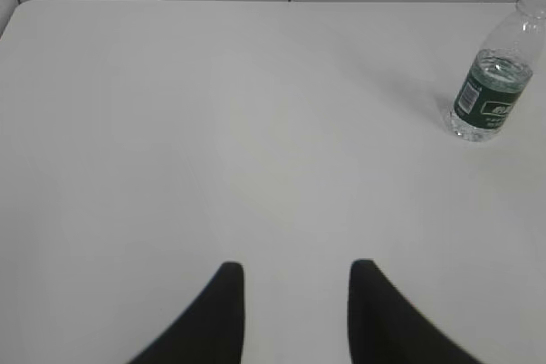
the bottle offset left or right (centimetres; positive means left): -20.4
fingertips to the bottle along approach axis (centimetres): 36.0
